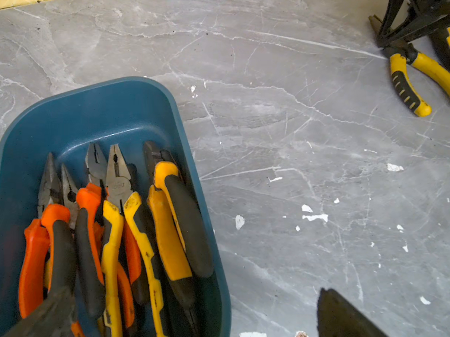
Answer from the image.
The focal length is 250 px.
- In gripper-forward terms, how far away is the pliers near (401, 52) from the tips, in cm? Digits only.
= 26.2
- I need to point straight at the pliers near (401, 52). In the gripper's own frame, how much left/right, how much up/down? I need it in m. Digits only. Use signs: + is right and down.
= (0.254, -0.061)
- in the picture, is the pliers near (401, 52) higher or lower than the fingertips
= higher
